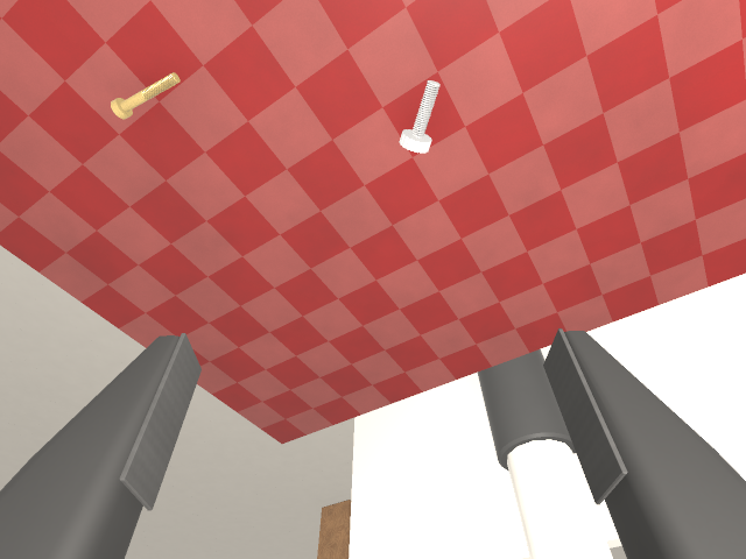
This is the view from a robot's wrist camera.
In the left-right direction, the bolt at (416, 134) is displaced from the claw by 29 millimetres to the right.
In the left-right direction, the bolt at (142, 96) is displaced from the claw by 133 millimetres to the left.
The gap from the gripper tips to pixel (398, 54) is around 211 millimetres.
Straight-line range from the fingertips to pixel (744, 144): 321 millimetres.
